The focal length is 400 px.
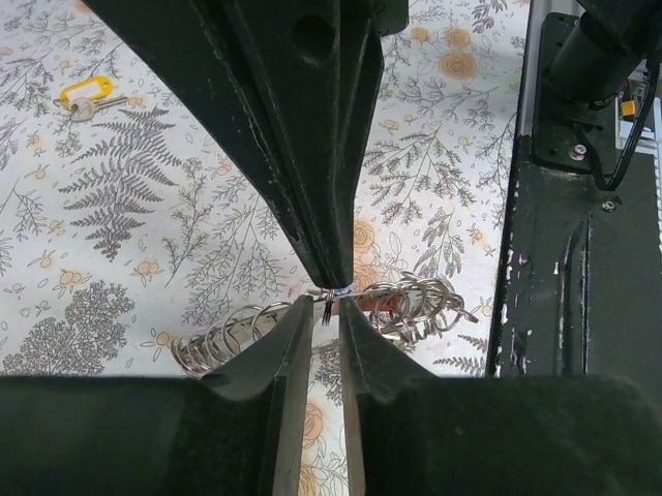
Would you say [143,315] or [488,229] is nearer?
[143,315]

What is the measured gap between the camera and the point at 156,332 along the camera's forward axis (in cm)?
29.6

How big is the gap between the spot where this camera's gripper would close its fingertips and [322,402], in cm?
15.3

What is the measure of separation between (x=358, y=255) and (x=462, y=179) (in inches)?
4.69

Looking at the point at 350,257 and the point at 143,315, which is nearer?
the point at 350,257

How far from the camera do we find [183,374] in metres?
0.284

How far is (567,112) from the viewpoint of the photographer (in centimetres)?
36.8

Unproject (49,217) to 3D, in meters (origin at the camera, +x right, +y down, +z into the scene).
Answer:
(-0.238, -0.030, 0.334)

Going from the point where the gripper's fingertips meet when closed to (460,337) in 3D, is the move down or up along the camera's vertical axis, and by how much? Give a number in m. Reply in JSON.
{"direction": "down", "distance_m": 0.043}

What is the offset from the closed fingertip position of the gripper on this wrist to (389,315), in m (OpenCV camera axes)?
(0.044, 0.026, 0.138)

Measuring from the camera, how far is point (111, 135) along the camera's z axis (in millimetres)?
369

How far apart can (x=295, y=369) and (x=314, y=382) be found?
0.205m

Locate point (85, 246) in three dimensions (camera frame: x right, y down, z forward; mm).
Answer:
(-201, -5, 323)

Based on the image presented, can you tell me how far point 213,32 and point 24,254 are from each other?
33.5 centimetres

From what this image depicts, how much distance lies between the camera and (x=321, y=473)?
259 millimetres

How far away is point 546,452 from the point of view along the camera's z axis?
0.031 meters

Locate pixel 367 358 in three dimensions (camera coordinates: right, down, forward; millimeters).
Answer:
(8, 23, 89)

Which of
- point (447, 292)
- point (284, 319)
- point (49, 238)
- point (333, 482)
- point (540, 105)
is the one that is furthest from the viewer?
point (540, 105)

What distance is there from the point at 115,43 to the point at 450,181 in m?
0.373

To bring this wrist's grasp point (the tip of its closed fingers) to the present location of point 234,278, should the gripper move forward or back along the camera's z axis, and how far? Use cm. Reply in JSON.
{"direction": "forward", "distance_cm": 16.4}

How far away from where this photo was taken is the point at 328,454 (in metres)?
0.264

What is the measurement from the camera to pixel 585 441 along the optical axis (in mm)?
32

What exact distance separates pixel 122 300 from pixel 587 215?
0.381 metres

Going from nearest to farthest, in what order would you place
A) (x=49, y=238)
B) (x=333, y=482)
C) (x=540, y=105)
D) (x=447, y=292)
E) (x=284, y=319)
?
(x=284, y=319), (x=333, y=482), (x=447, y=292), (x=49, y=238), (x=540, y=105)

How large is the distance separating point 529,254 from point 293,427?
293 mm

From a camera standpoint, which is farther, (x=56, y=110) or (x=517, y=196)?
(x=56, y=110)

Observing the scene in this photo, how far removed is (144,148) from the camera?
1.193 feet
